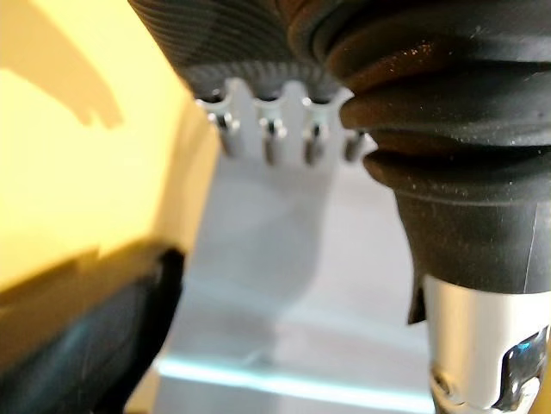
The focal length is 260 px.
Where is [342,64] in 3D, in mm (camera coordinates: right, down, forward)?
(15, -37, 64)

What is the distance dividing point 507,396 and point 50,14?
0.204m

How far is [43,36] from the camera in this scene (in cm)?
10.7

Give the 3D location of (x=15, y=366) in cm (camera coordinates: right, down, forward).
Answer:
(-13.4, 7.6, 12.7)

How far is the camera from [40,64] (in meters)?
0.110

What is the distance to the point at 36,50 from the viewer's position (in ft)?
0.348

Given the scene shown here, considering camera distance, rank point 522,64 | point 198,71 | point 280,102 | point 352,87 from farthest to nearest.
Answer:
point 280,102
point 198,71
point 352,87
point 522,64

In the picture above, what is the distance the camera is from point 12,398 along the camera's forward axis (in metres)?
0.128

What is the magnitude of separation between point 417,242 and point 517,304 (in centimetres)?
2.3

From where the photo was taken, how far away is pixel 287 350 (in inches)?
27.07

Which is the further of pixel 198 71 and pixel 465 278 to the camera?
pixel 198 71

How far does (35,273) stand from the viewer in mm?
130

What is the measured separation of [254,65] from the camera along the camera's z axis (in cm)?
9.1

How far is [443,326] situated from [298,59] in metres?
0.089

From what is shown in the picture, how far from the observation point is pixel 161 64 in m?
0.214

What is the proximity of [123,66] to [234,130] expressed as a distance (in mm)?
85

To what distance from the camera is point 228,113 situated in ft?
0.459

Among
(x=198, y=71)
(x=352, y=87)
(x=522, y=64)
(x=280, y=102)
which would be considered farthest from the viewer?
(x=280, y=102)

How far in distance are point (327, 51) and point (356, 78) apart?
0.46 inches

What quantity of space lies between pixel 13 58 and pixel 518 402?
194 mm

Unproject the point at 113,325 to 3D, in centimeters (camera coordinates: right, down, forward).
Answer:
(-14.9, 9.6, 22.8)

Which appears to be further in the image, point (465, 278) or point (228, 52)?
point (228, 52)

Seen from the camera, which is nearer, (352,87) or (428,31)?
(428,31)
